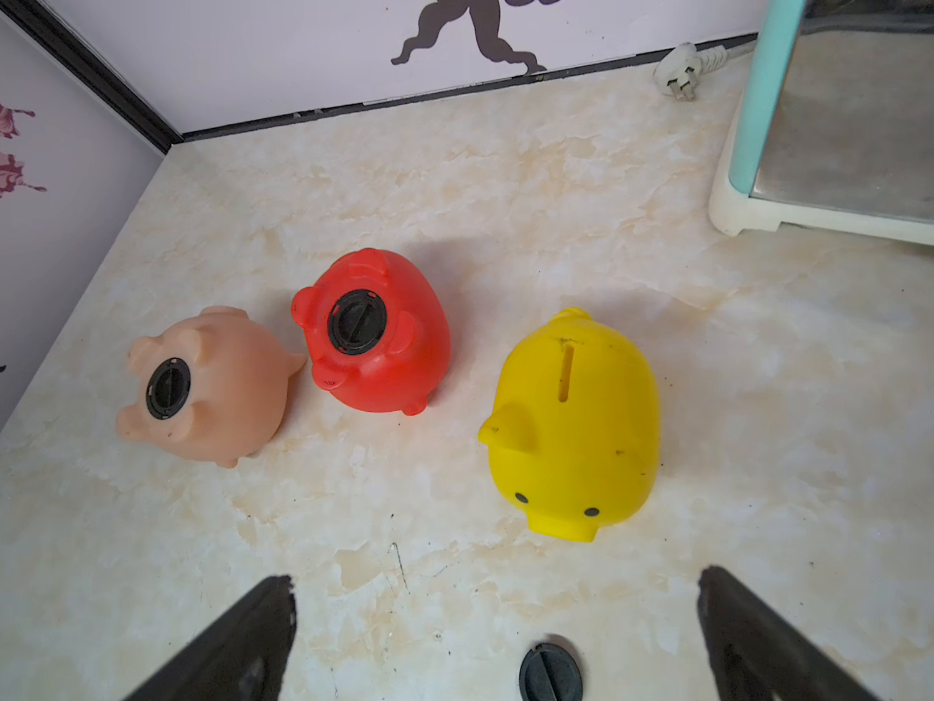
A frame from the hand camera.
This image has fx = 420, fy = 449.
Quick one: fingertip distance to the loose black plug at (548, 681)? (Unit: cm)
20.3
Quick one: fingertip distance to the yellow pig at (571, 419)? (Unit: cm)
11.9
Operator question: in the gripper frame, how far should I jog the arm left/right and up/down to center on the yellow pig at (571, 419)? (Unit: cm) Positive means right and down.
(3.6, 2.9)
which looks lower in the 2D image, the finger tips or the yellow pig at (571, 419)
the finger tips
